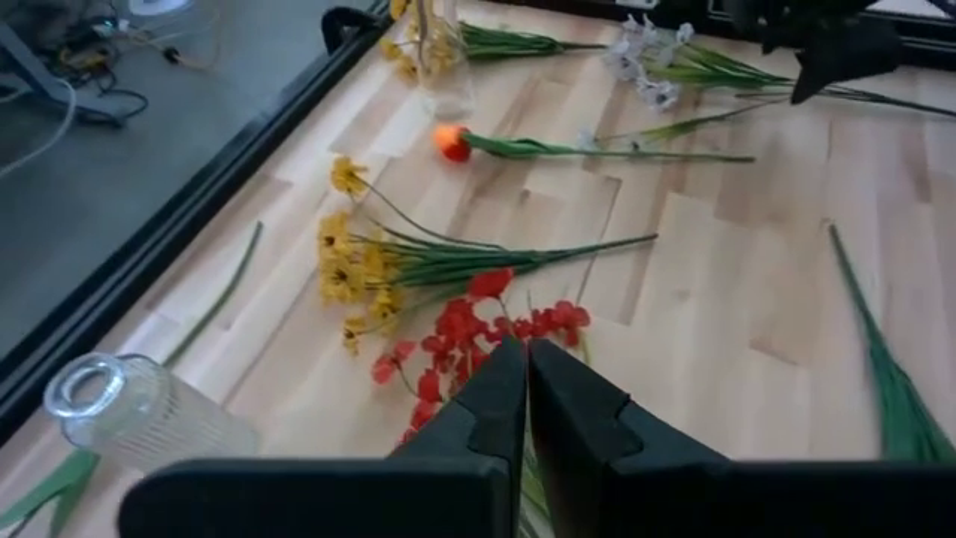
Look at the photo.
the yellow blossom near x=350, y=184 lateral position vs fingertips:
left 134 mm
TCP to the yellow blossom near x=350, y=184 along tool axis:
354 mm
